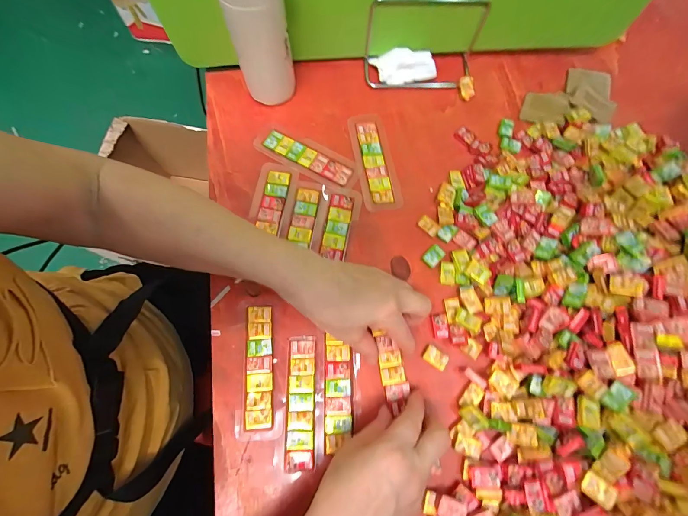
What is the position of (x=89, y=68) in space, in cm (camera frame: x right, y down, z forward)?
(-116.2, -86.4, 146.3)

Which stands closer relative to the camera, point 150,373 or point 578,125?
point 150,373

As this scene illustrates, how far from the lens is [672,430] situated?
273 millimetres

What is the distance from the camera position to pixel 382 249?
380 millimetres

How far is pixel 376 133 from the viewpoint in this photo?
1.369 ft

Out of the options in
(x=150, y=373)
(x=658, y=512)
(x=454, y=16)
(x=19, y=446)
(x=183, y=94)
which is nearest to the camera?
(x=19, y=446)

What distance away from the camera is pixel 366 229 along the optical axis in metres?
0.382

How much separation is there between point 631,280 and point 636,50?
40.2 centimetres

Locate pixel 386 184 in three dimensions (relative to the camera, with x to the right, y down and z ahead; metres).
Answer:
(0.053, -0.092, 0.401)

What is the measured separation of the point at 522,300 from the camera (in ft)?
1.111

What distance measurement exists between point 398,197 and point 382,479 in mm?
291

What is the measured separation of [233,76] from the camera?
0.448m

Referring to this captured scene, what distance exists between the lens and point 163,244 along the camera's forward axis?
11.11 inches

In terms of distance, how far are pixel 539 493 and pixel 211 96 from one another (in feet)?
1.893

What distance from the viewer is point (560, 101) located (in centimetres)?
43.1

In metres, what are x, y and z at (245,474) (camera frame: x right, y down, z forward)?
(-0.096, 0.210, 0.311)

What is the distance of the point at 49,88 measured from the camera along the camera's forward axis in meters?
1.555

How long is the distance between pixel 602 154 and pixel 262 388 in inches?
19.20

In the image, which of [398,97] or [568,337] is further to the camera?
[398,97]

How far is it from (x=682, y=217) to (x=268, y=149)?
47.0 cm

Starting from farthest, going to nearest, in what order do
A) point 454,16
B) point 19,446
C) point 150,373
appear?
point 454,16 > point 150,373 > point 19,446

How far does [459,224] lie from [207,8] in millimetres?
369

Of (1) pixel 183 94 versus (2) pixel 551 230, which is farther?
(1) pixel 183 94
